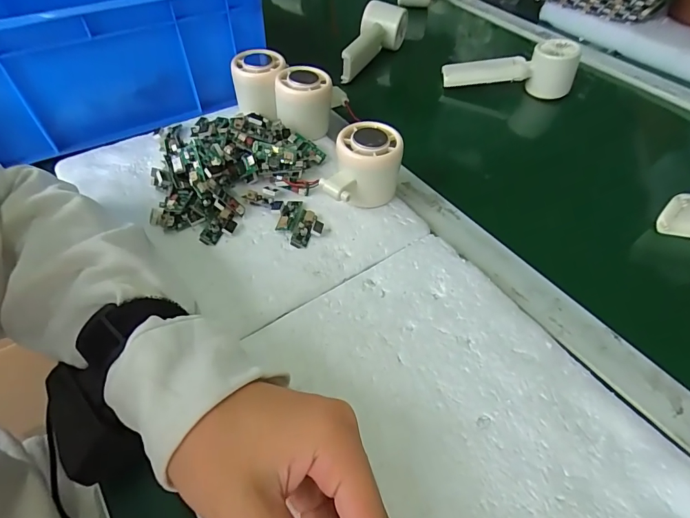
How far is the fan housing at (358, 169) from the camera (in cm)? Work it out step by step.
Edges: (381, 122), (352, 205)
Real size ≈ 7.6 cm
Size in the image = sqrt((381 - 352)^2 + (205 - 122)^2) = 88 px
Focal length ≈ 410 px
Distance = focal length * real size / size in the image = 410 * 7.6 / 88 = 35.4 cm
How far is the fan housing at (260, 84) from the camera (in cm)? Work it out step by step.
Edges: (264, 48), (264, 117)
Real size ≈ 7.3 cm
Size in the image = 117 - 48 = 69 px
Distance = focal length * real size / size in the image = 410 * 7.3 / 69 = 43.4 cm
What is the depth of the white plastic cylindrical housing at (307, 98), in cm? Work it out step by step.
Edges: (307, 65), (307, 139)
Real size ≈ 7.5 cm
Size in the image = 139 - 65 = 74 px
Distance = focal length * real size / size in the image = 410 * 7.5 / 74 = 41.6 cm
